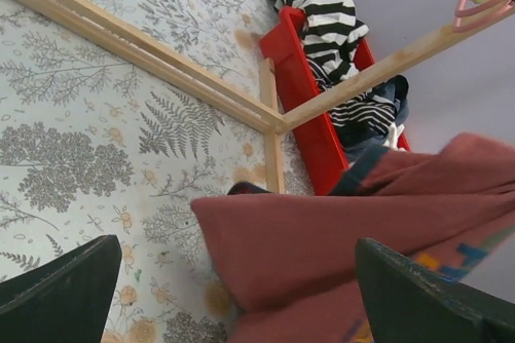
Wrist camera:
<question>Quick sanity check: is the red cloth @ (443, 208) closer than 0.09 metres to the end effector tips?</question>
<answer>Nope.</answer>
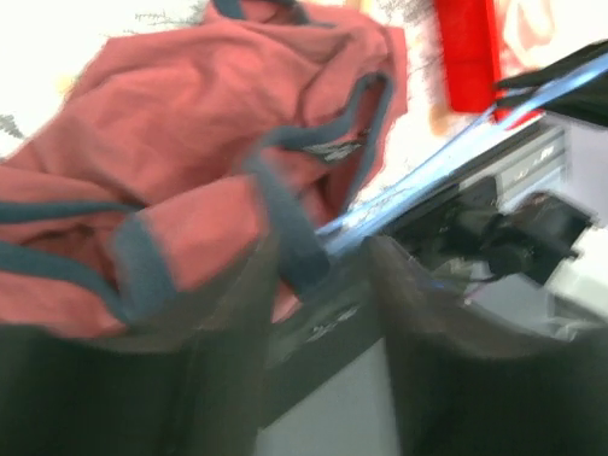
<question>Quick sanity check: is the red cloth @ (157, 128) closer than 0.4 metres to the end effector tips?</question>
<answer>Yep.</answer>
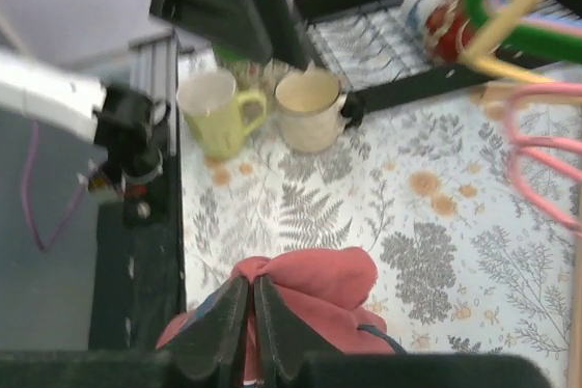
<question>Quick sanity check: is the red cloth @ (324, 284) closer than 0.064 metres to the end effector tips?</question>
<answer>Yep.</answer>
